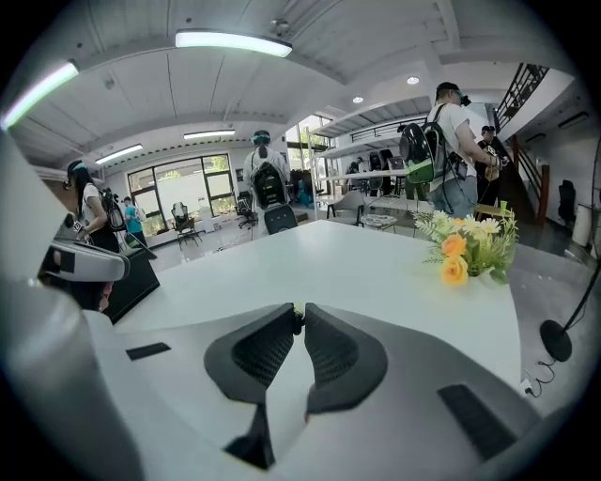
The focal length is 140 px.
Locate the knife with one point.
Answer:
(298, 324)

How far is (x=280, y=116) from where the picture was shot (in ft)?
10.119

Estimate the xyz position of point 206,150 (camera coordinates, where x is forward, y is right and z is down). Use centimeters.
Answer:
(386.6, -325.7, -298.1)

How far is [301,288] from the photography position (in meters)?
0.230

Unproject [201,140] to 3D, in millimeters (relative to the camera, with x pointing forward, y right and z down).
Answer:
(3378, -3131, -3054)

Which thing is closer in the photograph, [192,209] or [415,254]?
[415,254]

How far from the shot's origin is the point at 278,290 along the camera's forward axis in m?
0.233

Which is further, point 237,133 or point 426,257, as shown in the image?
point 237,133

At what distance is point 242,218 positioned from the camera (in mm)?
4824

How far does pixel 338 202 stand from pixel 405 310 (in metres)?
2.041

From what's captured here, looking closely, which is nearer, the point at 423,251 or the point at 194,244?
the point at 423,251

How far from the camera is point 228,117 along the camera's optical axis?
7.943ft

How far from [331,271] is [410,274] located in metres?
0.145

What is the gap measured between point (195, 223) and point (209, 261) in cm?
513.6

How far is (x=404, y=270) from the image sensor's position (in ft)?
0.729

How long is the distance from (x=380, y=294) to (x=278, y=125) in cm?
478.4

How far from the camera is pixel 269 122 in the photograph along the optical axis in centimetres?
298.9

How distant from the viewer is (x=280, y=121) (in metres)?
3.143
